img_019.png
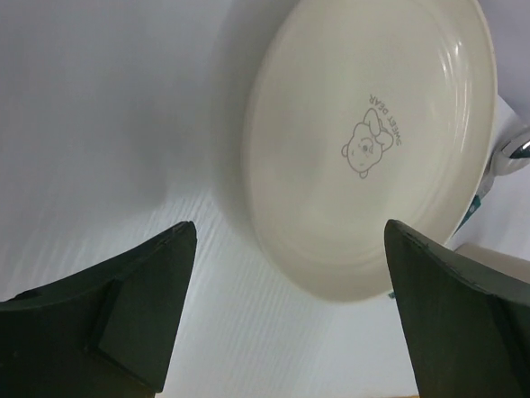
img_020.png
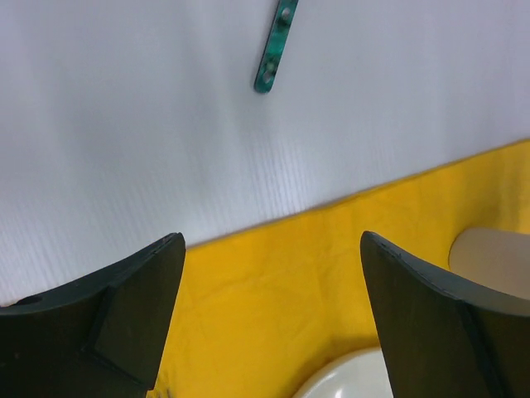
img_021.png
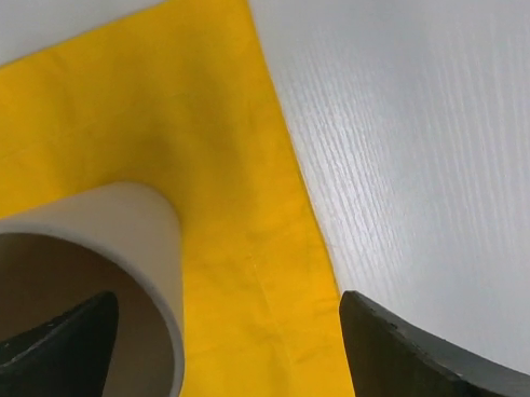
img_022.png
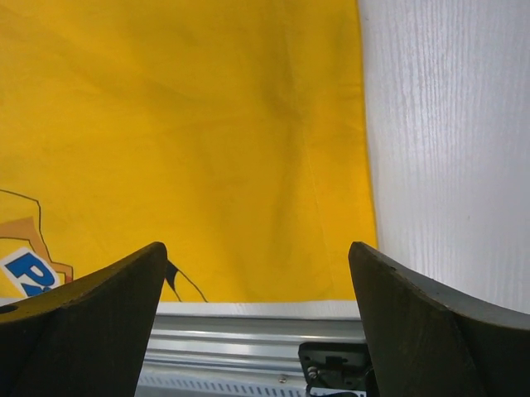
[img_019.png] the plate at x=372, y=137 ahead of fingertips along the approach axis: 8.4 centimetres
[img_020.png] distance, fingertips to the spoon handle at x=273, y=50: 14.9 centimetres
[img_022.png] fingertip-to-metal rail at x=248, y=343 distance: 27.4 centimetres
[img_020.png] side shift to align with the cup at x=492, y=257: 20.2 centimetres right
